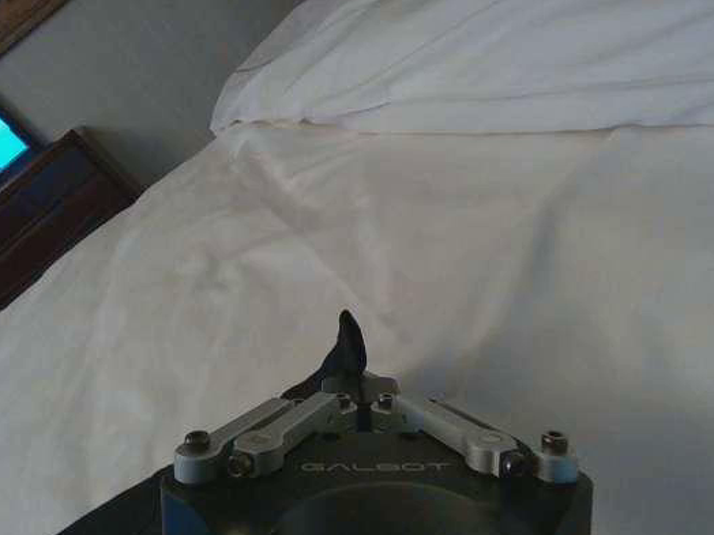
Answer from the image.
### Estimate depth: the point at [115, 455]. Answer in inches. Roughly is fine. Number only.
16

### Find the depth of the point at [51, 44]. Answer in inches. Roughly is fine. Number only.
111

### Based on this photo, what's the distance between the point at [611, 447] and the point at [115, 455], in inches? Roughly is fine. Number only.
15

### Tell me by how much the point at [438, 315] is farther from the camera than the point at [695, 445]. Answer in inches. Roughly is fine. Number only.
5

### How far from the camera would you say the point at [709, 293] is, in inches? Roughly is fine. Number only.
8

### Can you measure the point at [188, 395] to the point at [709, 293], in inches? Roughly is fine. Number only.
14

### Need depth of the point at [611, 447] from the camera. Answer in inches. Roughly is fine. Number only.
8

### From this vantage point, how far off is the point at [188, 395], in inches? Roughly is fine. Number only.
16

